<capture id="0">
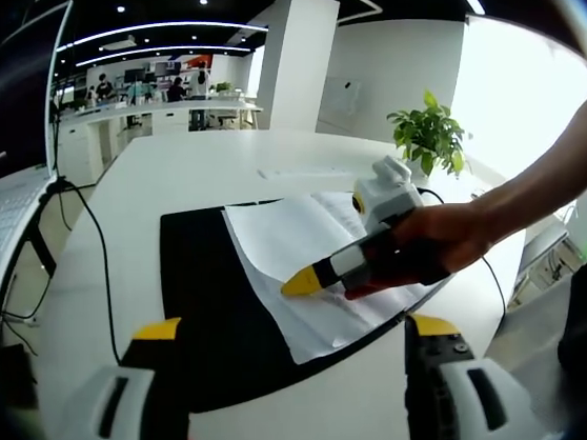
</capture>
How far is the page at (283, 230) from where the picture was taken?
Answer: ~0.36 m
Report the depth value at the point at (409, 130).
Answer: ~0.80 m
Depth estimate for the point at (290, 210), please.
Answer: ~0.41 m
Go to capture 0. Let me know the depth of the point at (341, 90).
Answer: ~3.02 m
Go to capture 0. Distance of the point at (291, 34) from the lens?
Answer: ~2.06 m
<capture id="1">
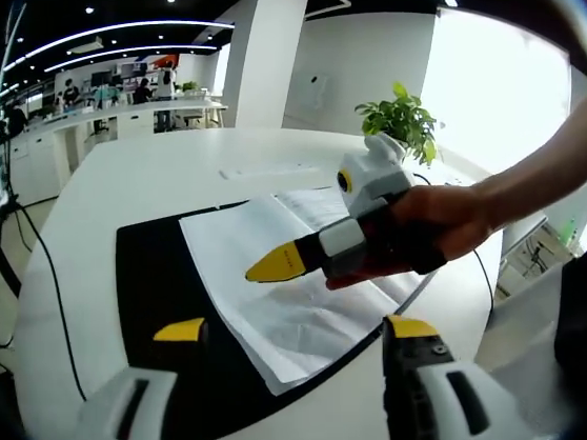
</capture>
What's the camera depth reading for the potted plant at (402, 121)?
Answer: ~0.76 m
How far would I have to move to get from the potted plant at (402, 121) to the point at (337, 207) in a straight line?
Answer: ~0.60 m
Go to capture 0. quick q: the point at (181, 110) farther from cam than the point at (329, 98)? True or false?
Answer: False
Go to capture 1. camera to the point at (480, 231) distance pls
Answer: ~0.14 m
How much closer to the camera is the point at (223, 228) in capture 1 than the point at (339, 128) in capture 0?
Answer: 3.01 m
